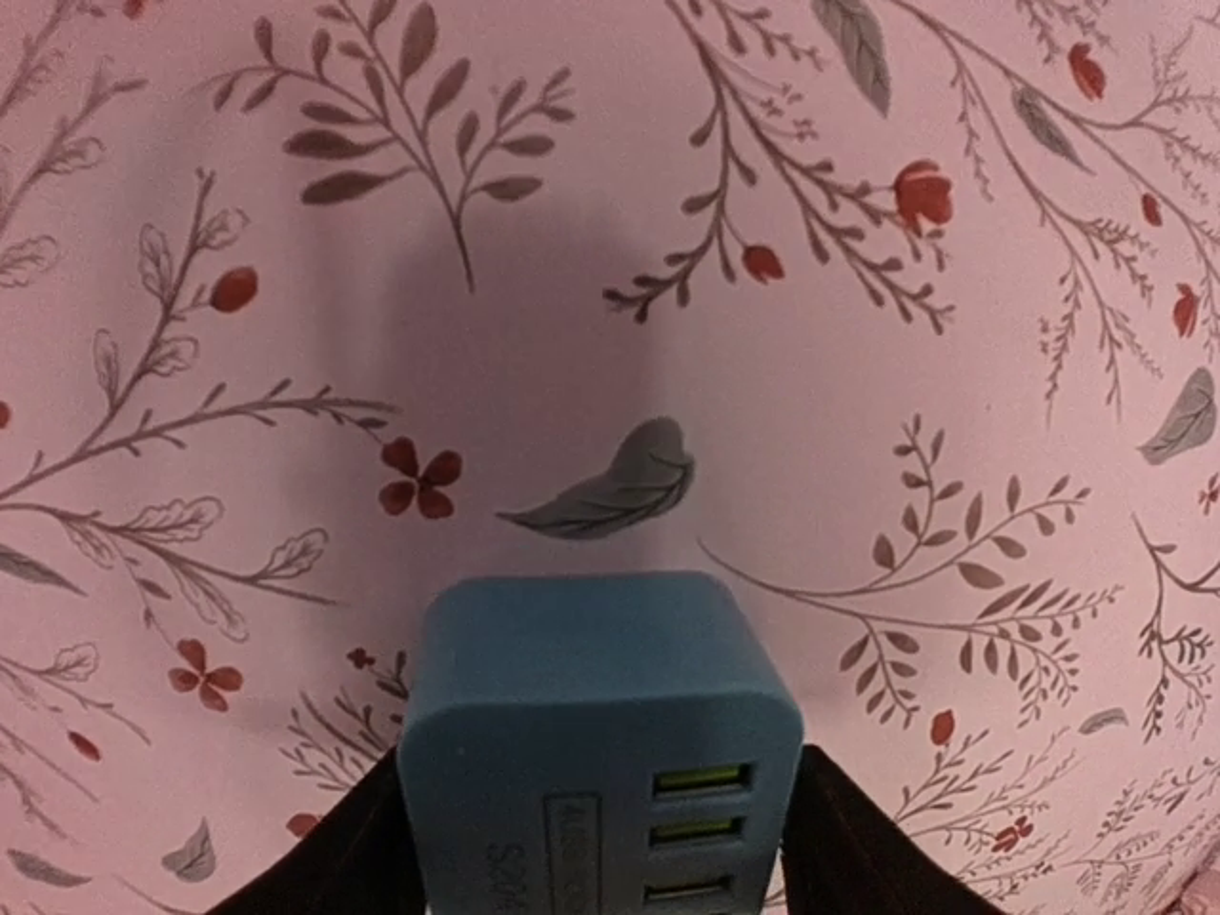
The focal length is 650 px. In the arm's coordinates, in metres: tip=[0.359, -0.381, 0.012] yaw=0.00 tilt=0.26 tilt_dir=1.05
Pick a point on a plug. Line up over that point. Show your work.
Plug: at (599, 752)
Where the gripper would land: (607, 783)
Gap right in the picture ≈ -0.003 m
Gap up in the picture ≈ 0.022 m
Picture right, in the arm's axes = (cos(yaw), sin(yaw)) = (cos(0.00), sin(0.00)) = (1.000, 0.000)
Picture up, in the arm's axes = (-sin(yaw), cos(yaw)) = (0.000, 1.000)
Move = gap right * picture right + gap up * picture up = -0.003 * (1.000, 0.000) + 0.022 * (0.000, 1.000) = (-0.003, 0.022) m
Goal = tip + move = (0.359, -0.381) + (-0.003, 0.022) = (0.356, -0.359) m
Distance to move = sqrt((-0.003)^2 + 0.022^2) = 0.022 m
Lined up to begin with (within 0.02 m)? 0.022 >= 0.02, so no
